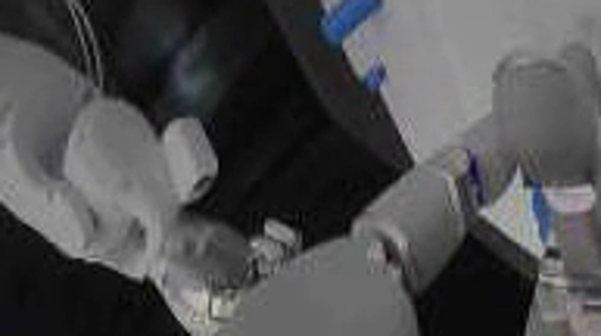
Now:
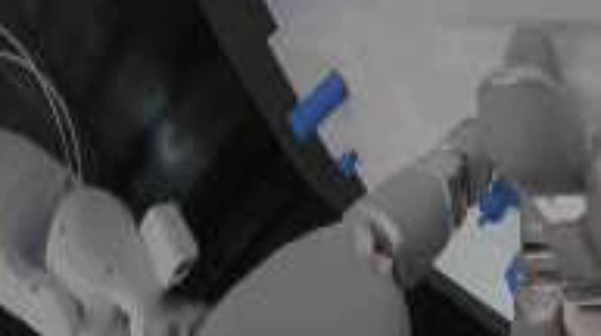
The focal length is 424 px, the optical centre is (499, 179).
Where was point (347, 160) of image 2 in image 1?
[373, 76]
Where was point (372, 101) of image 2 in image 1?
[405, 9]
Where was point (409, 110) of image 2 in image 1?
[444, 21]
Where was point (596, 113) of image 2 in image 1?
out of view
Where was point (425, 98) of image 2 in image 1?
[462, 7]
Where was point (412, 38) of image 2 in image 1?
out of view
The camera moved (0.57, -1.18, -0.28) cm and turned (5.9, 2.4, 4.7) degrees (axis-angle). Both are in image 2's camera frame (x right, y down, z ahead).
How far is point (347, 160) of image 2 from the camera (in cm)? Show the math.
Match in image 1: (373, 76)
Lens distortion: too large to triangulate
Estimated depth ≈ 30.0 cm
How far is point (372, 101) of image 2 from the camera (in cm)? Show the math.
Match in image 1: (405, 9)
Lens distortion: too large to triangulate
Estimated depth ≈ 23.1 cm
